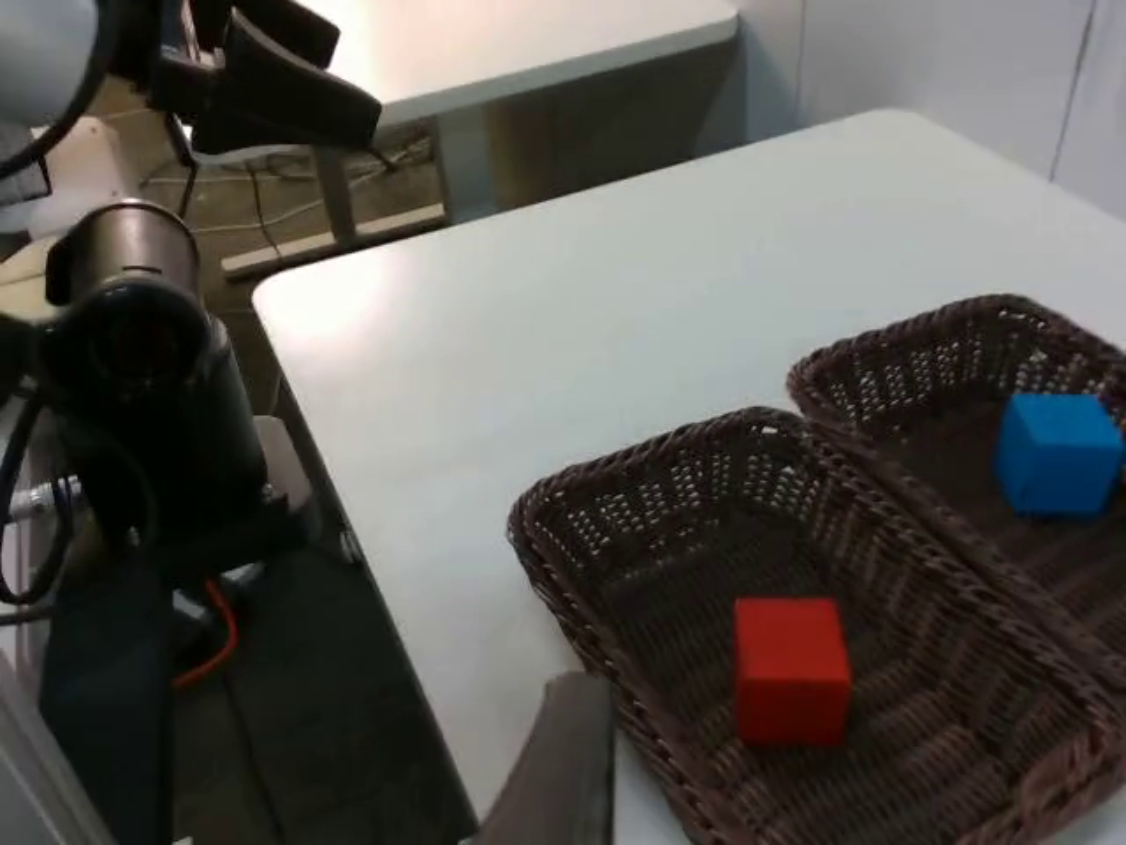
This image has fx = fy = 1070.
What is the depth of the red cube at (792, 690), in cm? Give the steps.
Actual span ≈ 6.8 cm
Opposite edges: (792, 599), (792, 743)
Span in pixels = 743 - 599 = 144 px
Depth = focal length × actual span / span in pixels = 1070 × 6.8 / 144 = 50.5 cm
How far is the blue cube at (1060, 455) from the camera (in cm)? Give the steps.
Actual span ≈ 6.9 cm
Opposite edges: (1060, 395), (1060, 514)
Span in pixels = 514 - 395 = 119 px
Depth = focal length × actual span / span in pixels = 1070 × 6.9 / 119 = 62.0 cm
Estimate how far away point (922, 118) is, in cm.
109.6
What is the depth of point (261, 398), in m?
2.060
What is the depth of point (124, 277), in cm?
48.5
